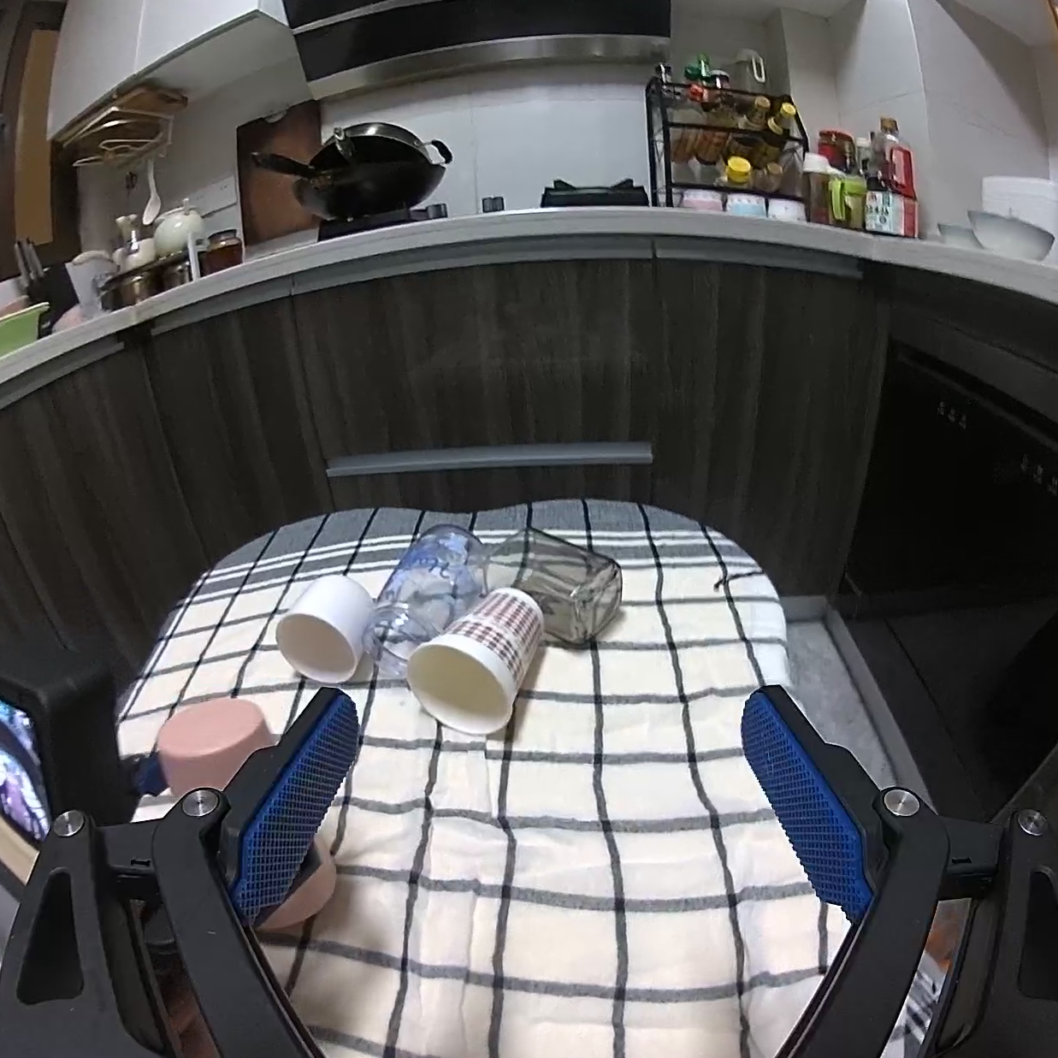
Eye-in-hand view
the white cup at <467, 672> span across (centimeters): 6.2
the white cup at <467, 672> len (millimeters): 104
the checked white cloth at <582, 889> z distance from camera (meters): 0.237
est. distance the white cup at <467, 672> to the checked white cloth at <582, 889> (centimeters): 14.7
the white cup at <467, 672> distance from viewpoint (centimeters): 31.6
